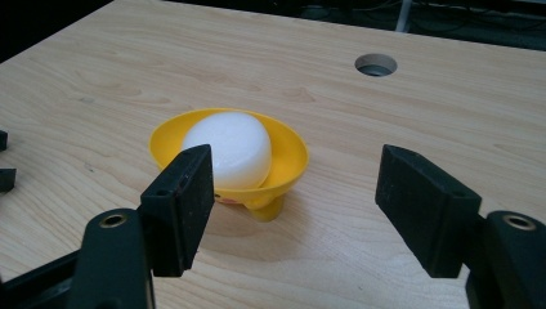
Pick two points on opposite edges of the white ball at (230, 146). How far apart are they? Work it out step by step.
Physical span ≈ 6.6 cm
Opposite edges: (205, 117), (261, 181)
Span in the image = √((261 - 205)² + (181 - 117)²) = 85 px
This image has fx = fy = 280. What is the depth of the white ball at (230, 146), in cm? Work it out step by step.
Depth = focal length × physical span / span in the image = 280 × 6.6 / 85 = 21.7 cm
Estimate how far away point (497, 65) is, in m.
0.320
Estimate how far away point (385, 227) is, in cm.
21.3
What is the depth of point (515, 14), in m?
1.643
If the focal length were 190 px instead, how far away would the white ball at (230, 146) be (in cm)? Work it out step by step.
Depth = focal length × physical span / span in the image = 190 × 6.6 / 85 = 14.8 cm
